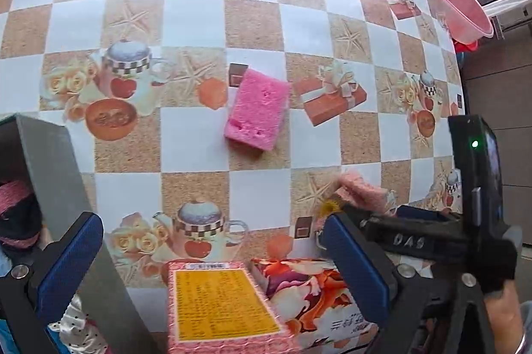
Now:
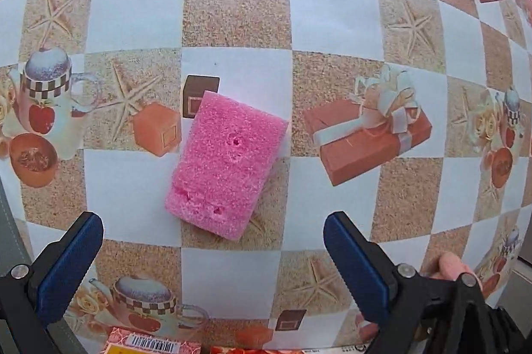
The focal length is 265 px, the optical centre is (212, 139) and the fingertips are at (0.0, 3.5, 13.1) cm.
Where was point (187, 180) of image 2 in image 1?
[241, 115]
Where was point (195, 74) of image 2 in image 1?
[235, 63]
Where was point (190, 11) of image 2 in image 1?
[229, 28]
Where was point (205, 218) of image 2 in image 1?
[252, 137]
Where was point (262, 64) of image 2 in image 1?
[269, 58]
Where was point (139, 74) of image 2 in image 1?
[201, 61]
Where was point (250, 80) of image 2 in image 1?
[263, 67]
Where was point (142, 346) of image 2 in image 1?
[199, 268]
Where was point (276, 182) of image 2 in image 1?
[282, 123]
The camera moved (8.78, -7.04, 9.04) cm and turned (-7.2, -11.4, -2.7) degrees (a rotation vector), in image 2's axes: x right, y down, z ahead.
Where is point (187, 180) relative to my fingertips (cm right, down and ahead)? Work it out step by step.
In image 1: (241, 115)
Lens distortion: small
Corrected for the turn = (241, 115) rotated by (7.2, 11.4, 2.7) degrees = (300, 82)
Parallax in x = 300 - 187 = 113 px
Pixels from centre = 300 - 212 = 88 px
Depth = (focal length * move right - pixels from centre * move ahead) / parallax = (265 * 8.78 - 88 * 9.04) / 113 = (2326.7 - 795.52) / 113 = 1531.18 / 113 = 13.6 cm
Right of the camera = (x - centre x) * depth / focal length = (187 - 212) * 13.6 / 265 = -1.3 cm
Down from the camera = (y - centre y) * depth / focal length = (180 - 139) * 13.6 / 265 = 2.1 cm
Offset = (right, down, depth) - fingertips = (-1.3, 2.1, 13.6) - (0.0, 3.5, 13.1) = (-1.3, -1.4, 0.5) cm
Between the fingers? maybe
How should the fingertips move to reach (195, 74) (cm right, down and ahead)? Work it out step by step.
In image 1: (235, 63)
Lens distortion: small
Corrected for the turn = (235, 63) rotated by (7.2, 11.4, 2.7) degrees = (297, 24)
Parallax in x = 297 - 195 = 102 px
Pixels from centre = 297 - 212 = 85 px
Depth = (focal length * move right - pixels from centre * move ahead) / parallax = (265 * 8.78 - 85 * 9.04) / 102 = (2326.7 - 768.4) / 102 = 1558.3 / 102 = 15.3 cm
Right of the camera = (x - centre x) * depth / focal length = (195 - 212) * 15.3 / 265 = -1.0 cm
Down from the camera = (y - centre y) * depth / focal length = (74 - 139) * 15.3 / 265 = -3.8 cm
Offset = (right, down, depth) - fingertips = (-1.0, -3.8, 15.3) - (0.0, 3.5, 13.1) = (-1.0, -7.3, 2.2) cm
Between the fingers? no
